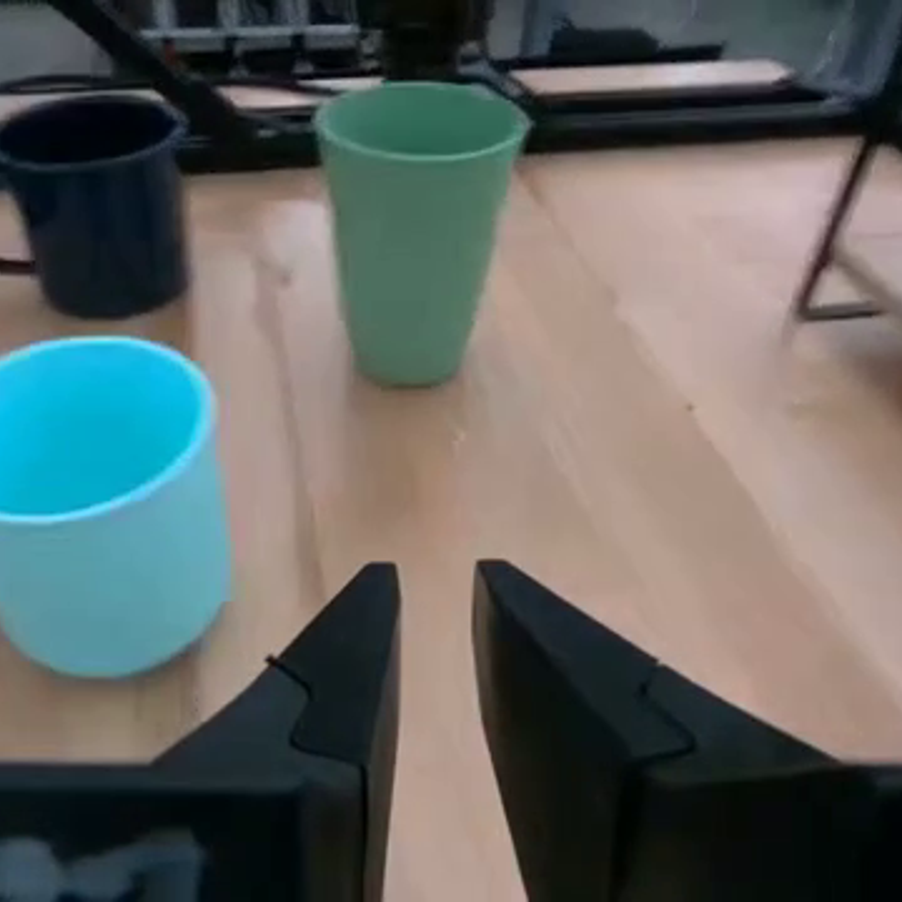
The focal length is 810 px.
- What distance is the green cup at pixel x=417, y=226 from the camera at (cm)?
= 32.8
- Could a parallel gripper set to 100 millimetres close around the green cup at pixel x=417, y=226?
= yes
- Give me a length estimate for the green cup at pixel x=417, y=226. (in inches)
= 5.2
